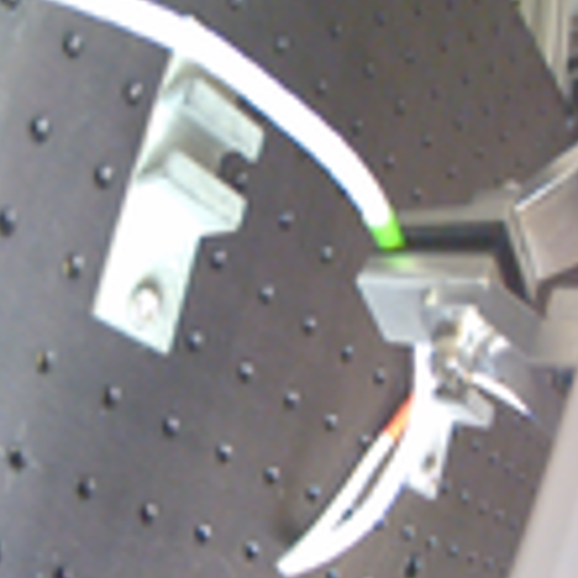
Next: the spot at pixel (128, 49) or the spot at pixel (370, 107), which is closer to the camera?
the spot at pixel (128, 49)
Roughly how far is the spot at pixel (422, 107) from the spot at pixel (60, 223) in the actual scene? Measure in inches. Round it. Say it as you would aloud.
eight inches
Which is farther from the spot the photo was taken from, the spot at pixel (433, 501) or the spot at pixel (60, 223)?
the spot at pixel (433, 501)
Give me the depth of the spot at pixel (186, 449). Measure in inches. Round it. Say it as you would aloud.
seven inches
